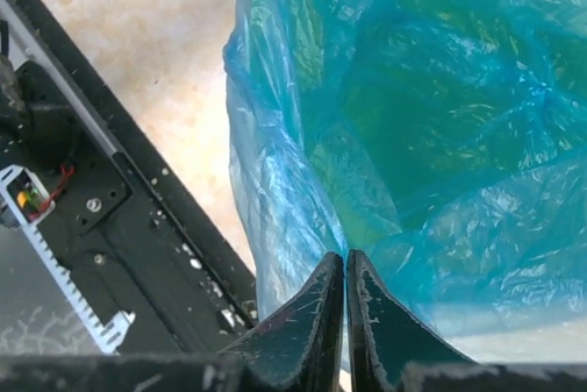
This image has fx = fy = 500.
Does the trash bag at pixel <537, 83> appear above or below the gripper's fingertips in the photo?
Above.
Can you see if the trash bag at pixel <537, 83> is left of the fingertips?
No
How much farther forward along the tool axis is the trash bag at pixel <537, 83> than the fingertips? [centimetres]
Roughly 16.1 cm.
